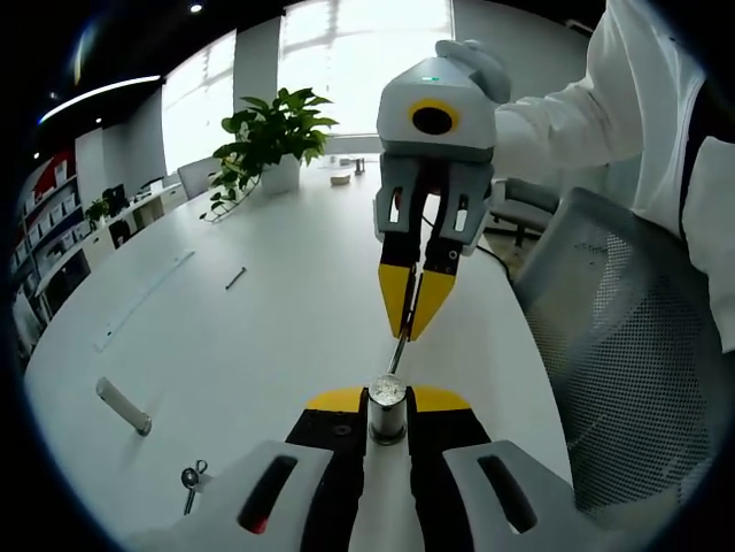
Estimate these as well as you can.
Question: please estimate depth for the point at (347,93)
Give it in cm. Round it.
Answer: I'd estimate 179 centimetres.

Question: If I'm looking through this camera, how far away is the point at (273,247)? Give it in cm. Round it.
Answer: About 38 centimetres.

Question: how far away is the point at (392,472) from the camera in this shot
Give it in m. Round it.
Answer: That's 0.12 metres.

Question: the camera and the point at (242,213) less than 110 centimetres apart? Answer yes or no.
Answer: yes

